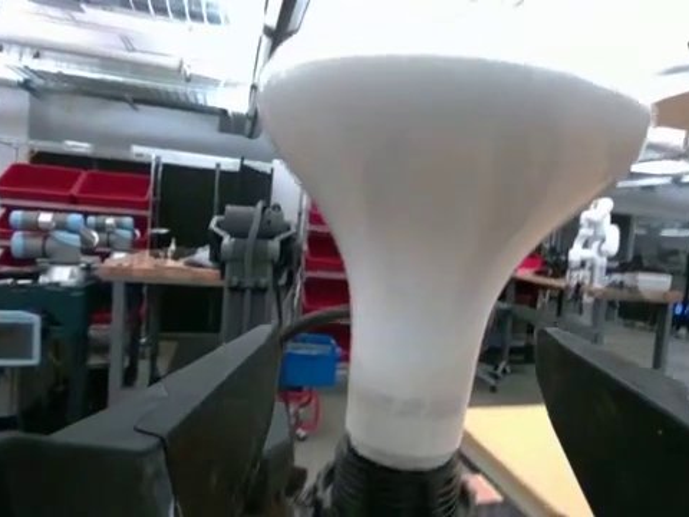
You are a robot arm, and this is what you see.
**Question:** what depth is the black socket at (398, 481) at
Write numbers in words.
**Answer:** eleven centimetres

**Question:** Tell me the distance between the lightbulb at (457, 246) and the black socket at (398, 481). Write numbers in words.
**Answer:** six centimetres

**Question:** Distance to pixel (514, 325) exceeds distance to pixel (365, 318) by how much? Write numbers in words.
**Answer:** three hundred fifty-nine centimetres

